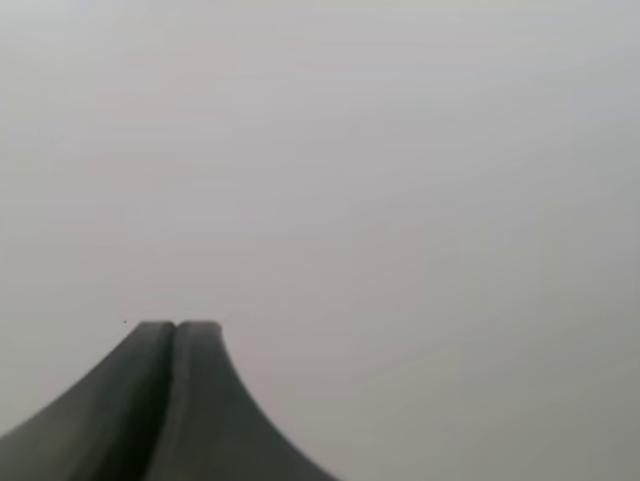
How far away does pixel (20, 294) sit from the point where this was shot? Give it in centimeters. About 49.3 centimeters.
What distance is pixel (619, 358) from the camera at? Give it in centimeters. 47.6 centimeters, roughly.
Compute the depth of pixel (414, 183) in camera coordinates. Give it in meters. Depth: 0.485 meters.
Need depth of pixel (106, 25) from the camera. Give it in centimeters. I'd estimate 51.2 centimeters.
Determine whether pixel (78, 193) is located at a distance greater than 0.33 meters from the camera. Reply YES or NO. YES
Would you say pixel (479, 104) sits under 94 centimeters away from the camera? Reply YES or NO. YES
